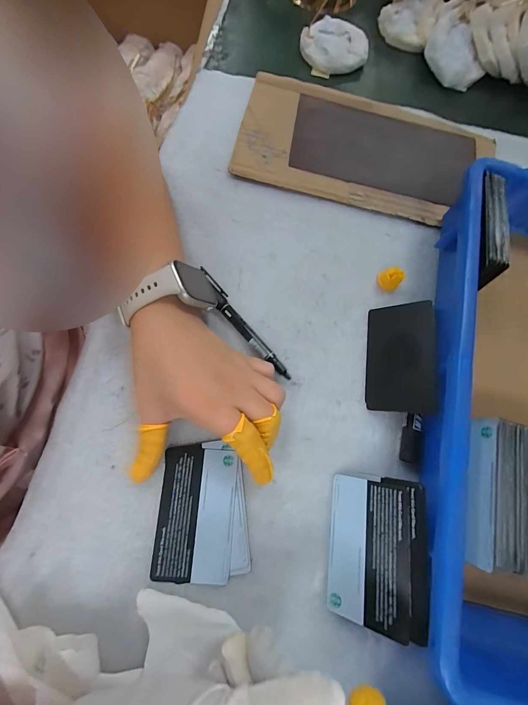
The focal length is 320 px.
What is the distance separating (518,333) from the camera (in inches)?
11.39

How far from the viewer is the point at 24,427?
12.45 inches

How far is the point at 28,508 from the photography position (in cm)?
24.1

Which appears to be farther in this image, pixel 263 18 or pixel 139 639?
pixel 263 18

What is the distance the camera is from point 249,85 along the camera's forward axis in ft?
1.131

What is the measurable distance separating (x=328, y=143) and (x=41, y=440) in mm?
428

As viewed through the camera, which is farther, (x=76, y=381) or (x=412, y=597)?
(x=76, y=381)

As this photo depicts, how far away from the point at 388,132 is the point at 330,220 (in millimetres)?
128

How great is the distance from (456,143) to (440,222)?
9.9cm

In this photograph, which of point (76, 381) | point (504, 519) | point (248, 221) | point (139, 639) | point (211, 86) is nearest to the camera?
point (504, 519)

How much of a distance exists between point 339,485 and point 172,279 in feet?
0.646

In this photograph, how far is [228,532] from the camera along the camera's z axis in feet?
0.799

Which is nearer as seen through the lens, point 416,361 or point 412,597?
point 412,597

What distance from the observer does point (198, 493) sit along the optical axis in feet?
0.812

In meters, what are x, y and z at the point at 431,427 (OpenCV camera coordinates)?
(0.126, 0.055, 0.251)

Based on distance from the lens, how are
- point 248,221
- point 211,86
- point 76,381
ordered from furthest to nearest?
1. point 211,86
2. point 248,221
3. point 76,381

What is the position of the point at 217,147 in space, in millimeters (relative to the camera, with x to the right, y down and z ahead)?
(-48, -214, 320)

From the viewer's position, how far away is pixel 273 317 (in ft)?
0.934

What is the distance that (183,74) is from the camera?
2.061 feet

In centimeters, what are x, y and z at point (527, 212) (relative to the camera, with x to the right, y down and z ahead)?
(24.2, -13.0, 29.2)

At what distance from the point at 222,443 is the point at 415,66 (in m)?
0.495

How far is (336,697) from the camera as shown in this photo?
16.0cm

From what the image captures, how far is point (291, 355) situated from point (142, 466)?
143mm
